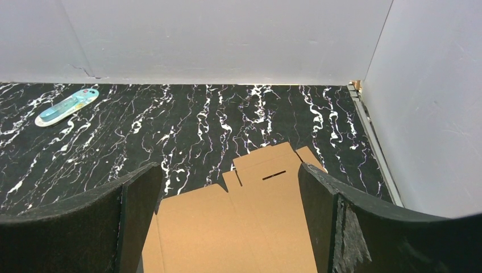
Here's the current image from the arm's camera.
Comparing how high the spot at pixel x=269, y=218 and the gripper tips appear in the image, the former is lower.
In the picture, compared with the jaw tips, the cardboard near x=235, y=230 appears lower.
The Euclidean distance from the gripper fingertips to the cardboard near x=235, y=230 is 29.1 centimeters.
